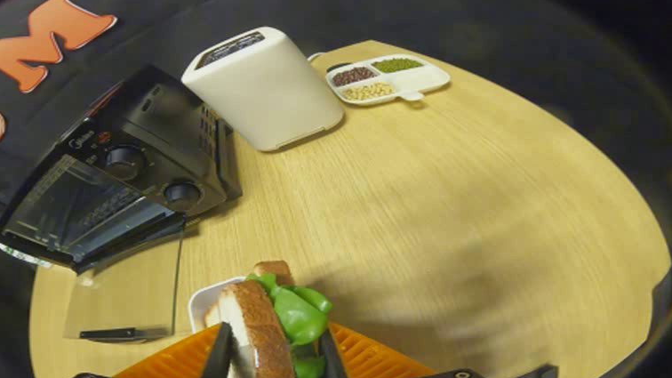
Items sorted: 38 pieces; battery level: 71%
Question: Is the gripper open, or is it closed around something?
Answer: It looks closed around the bread and green filling, with a finger on either side.

Question: how far between pixel x=442, y=115 and pixel x=487, y=354
Report lengths in inches.
Answer: 10.9 in.

Question: What is the distance between the camera and the sandwich seen at x=268, y=341? Report lengths in inches.
Answer: 4.0 in.

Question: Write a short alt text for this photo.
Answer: A gripper works with food on a pale wooden table that also holds two kitchen appliances and a divided dish.

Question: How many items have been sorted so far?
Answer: 38 pieces

Question: Find the real distance, not the image one, between pixel x=368, y=358 and the sandwich seen at x=268, y=341. Report lengths in inches.
Answer: 1.7 in.

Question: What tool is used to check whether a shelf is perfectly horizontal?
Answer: A spirit level

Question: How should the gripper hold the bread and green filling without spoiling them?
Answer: Use a light, even squeeze so the bread isn't crushed and the filling doesn't slip out.

